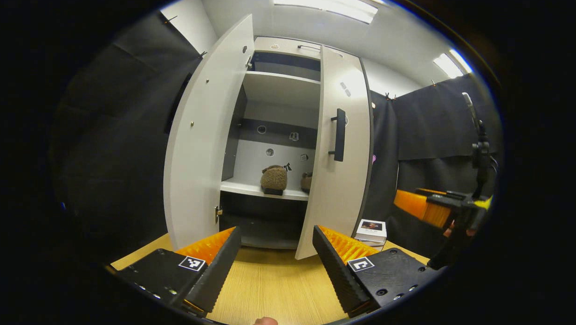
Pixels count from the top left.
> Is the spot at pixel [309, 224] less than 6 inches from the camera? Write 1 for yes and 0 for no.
0
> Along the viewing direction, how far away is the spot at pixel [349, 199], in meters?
0.41 meters
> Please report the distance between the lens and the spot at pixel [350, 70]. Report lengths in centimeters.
43 centimeters
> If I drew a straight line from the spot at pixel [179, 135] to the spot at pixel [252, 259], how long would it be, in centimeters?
53 centimeters
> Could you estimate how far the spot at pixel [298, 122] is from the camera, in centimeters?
72 centimeters
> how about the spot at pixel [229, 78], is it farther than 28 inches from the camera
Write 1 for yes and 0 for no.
0
